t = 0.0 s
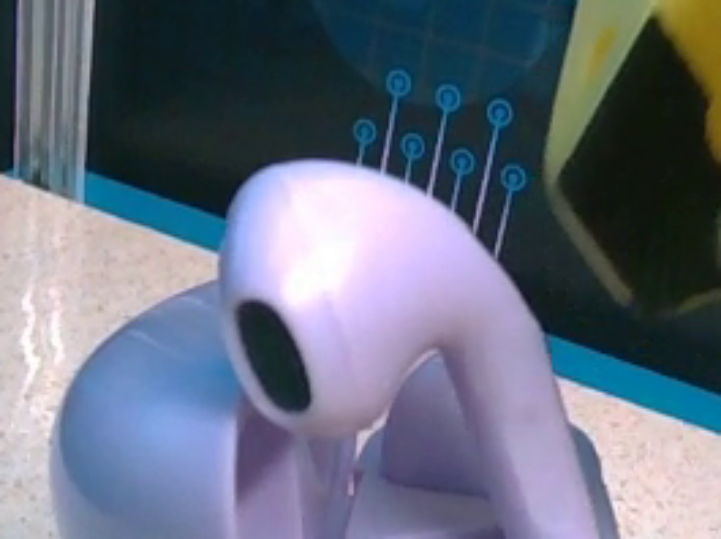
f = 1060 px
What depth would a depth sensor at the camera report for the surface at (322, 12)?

71.7 cm

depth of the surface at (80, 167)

84.2 cm

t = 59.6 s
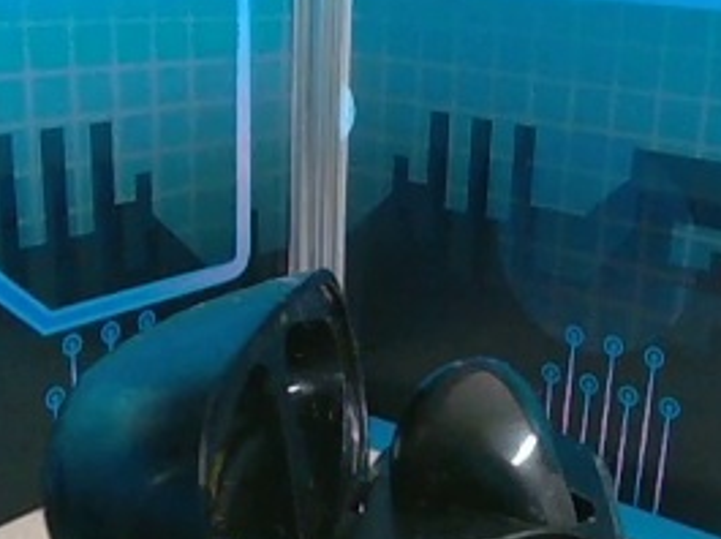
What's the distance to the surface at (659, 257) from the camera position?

82.3 cm

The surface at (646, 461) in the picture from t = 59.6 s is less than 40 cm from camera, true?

no

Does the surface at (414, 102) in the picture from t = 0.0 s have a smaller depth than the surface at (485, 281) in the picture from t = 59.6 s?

yes

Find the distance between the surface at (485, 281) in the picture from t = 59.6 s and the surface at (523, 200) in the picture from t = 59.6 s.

8.6 cm

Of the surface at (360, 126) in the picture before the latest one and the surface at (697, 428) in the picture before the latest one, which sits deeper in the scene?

the surface at (360, 126) in the picture before the latest one

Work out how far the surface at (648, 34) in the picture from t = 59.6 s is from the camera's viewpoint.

79.0 cm

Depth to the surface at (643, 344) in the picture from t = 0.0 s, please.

67.8 cm

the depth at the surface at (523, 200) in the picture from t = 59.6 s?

89.2 cm

